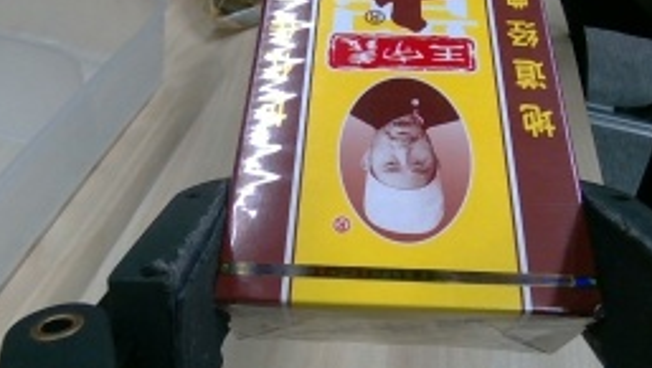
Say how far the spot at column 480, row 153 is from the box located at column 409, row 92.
17 millimetres.
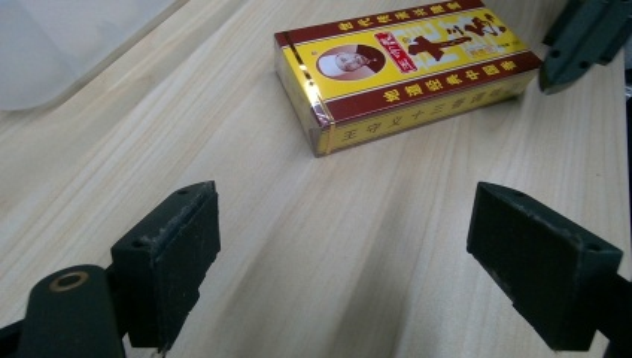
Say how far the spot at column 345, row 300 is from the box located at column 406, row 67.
104 millimetres.
